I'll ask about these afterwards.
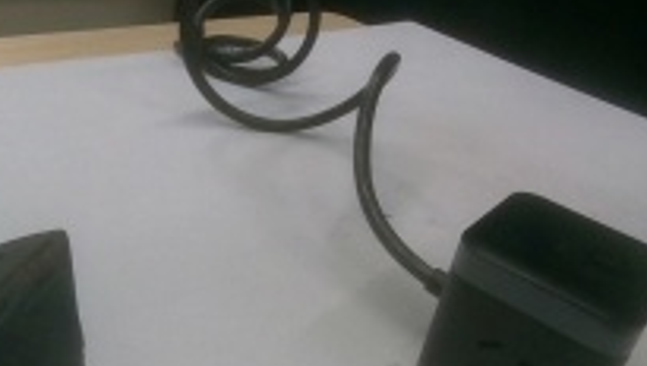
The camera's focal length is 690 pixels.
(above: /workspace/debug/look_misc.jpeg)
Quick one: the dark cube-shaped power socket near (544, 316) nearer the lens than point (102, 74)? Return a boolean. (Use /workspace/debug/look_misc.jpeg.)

true

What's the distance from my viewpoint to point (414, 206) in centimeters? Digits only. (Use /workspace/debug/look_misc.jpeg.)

34.7

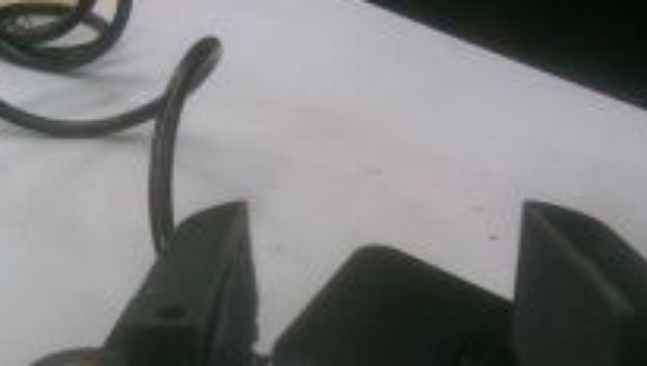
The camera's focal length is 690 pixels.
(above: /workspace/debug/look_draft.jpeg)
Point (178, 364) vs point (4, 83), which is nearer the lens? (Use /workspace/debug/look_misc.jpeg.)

point (178, 364)

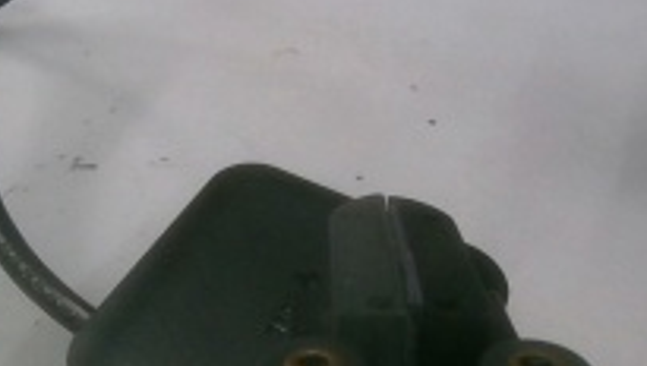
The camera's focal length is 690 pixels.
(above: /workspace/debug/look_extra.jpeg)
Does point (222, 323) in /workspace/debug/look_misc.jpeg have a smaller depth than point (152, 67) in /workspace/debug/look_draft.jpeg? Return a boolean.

true

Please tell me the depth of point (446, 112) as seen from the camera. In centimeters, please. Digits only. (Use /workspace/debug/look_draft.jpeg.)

40.7

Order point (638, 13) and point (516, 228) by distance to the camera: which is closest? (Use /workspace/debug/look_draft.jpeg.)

point (516, 228)

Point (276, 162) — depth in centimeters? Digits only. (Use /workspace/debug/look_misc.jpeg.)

35.8

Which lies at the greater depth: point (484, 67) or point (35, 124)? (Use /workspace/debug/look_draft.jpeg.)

point (484, 67)

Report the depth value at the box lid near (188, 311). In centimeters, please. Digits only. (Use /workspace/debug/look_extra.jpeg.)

10.6

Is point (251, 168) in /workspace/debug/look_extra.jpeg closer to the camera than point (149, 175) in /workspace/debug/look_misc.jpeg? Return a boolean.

true

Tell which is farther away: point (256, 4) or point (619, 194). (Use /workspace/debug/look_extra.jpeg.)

point (256, 4)

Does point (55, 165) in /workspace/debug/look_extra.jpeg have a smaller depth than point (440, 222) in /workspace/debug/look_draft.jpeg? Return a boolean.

true

